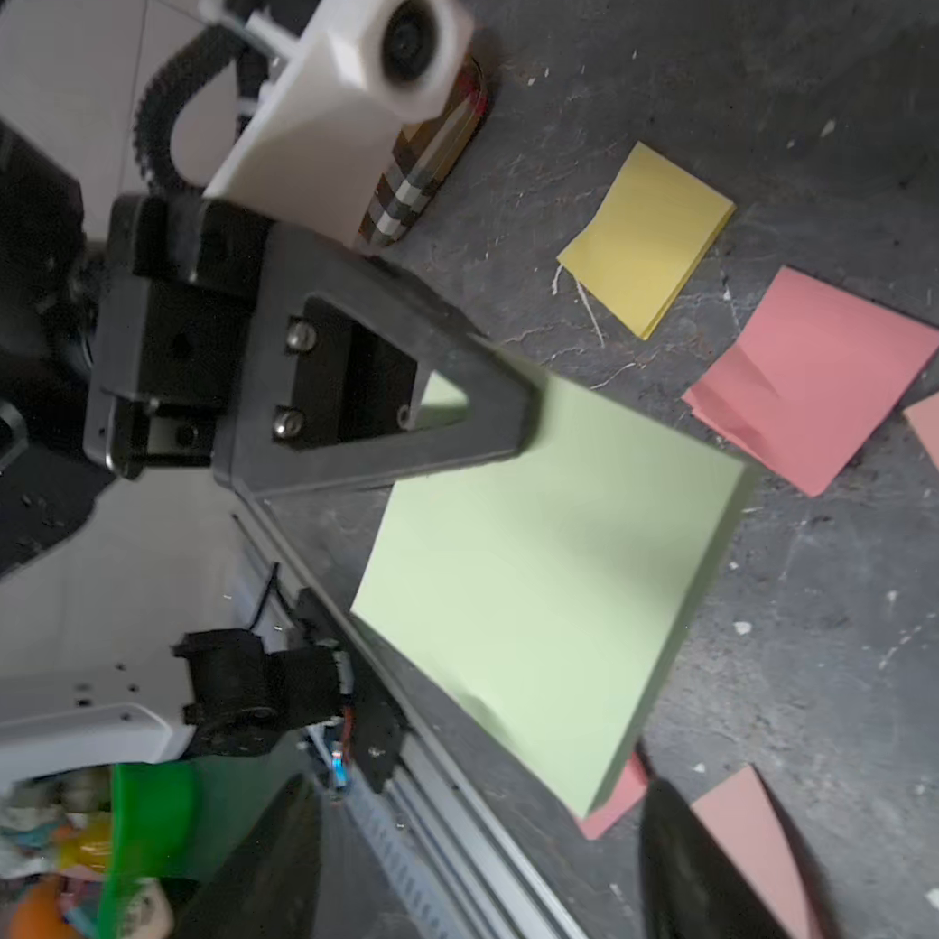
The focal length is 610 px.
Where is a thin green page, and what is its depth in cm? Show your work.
Location: (543, 566)
Endpoints: (468, 711), (616, 403)
Apparent size = √((616 − 468)² + (711 − 403)²) = 342 px
Real size ≈ 8.0 cm
Depth = focal length × real size / apparent size = 610 × 8.0 / 342 = 14.3 cm
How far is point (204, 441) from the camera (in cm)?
17.4
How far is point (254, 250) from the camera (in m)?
0.16
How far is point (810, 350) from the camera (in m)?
0.28
